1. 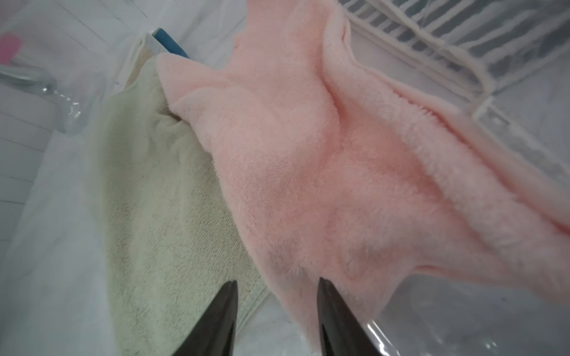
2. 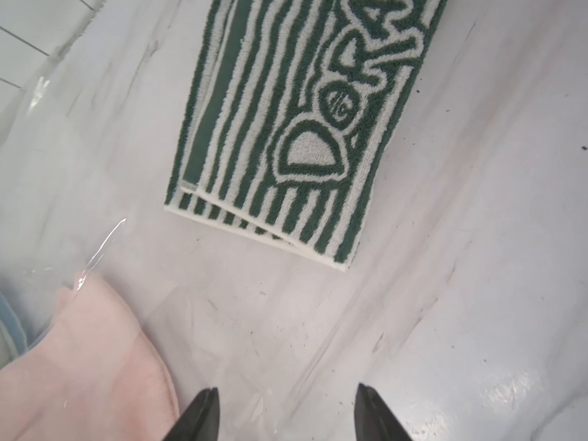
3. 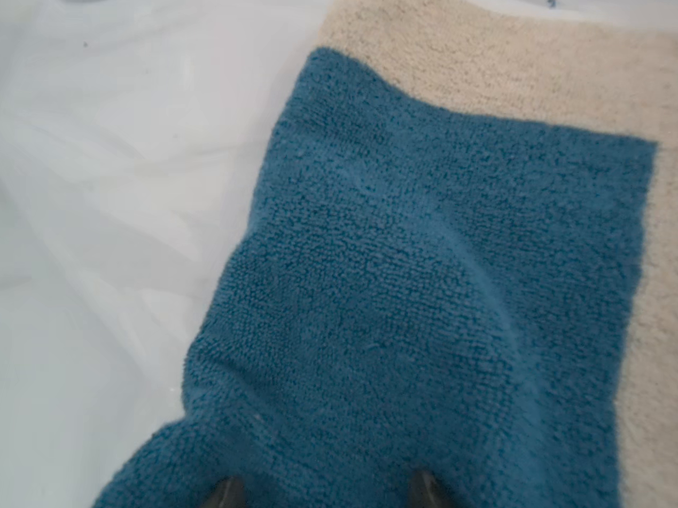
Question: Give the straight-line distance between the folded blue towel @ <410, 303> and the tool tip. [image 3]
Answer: The folded blue towel @ <410, 303> lies roughly 5.5 centimetres from the fingertips.

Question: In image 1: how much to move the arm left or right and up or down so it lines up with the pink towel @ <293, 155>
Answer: The planar move that aligns the end effector with the pink towel @ <293, 155> is 0.9 centimetres to the right and 3.9 centimetres up.

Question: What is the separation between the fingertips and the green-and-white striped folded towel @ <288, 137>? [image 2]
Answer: From the end effector fingertips to the green-and-white striped folded towel @ <288, 137> it is 18.6 centimetres.

